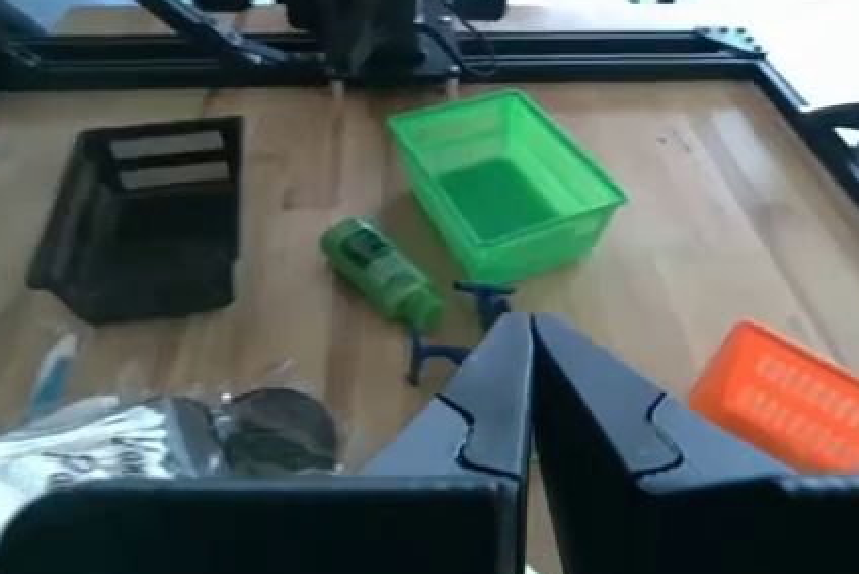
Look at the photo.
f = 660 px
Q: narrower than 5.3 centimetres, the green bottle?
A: Yes.
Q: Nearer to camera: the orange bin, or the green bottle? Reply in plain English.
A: The orange bin, I think.
